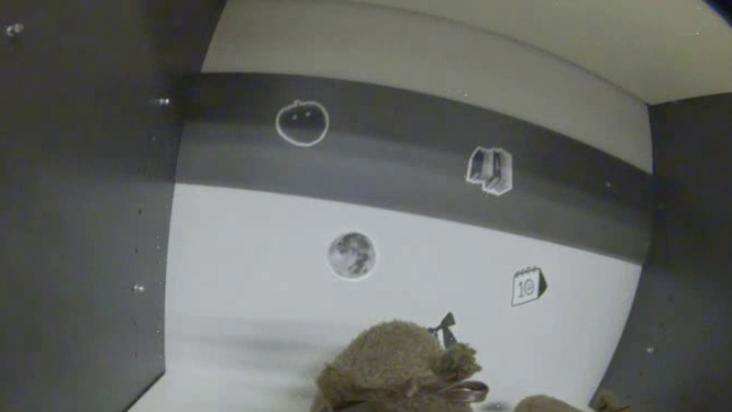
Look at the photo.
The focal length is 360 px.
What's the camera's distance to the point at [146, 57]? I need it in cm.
~18.2 centimetres
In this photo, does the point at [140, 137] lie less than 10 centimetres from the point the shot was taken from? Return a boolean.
false
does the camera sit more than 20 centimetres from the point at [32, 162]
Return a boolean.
false
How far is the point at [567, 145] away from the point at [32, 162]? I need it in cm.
~42.9 centimetres
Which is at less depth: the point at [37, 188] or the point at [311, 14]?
the point at [37, 188]
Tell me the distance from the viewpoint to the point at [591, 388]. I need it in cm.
~32.1 centimetres
